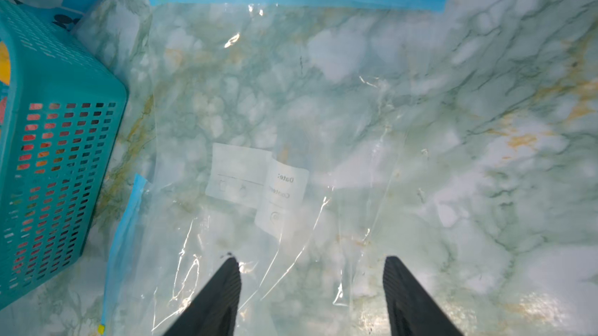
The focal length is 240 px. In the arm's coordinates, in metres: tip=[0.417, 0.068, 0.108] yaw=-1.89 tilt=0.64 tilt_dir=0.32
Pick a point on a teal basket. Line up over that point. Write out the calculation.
Teal basket: at (22, 201)
Where the gripper would land: (356, 211)
Offset right in the picture ~ -0.328 m
Offset up in the picture ~ -0.009 m (measured parallel to the ground, though from here the point appears above the landing spot)
Picture right, in the arm's axes = (cos(yaw), sin(yaw)) = (cos(-1.89), sin(-1.89)) = (-0.314, -0.949)
Picture up, in the arm's axes = (-sin(yaw), cos(yaw)) = (0.949, -0.314)
Move = offset right * picture right + offset up * picture up = -0.328 * (-0.314, -0.949) + (-0.009) * (0.949, -0.314) = (0.094, 0.314) m
New position = tip + move = (0.417, 0.068) + (0.094, 0.314) = (0.511, 0.382) m
Distance to move = sqrt(0.094**2 + 0.314**2) = 0.328 m
Already lined up (within 0.02 m)? 0.328 >= 0.02, so no
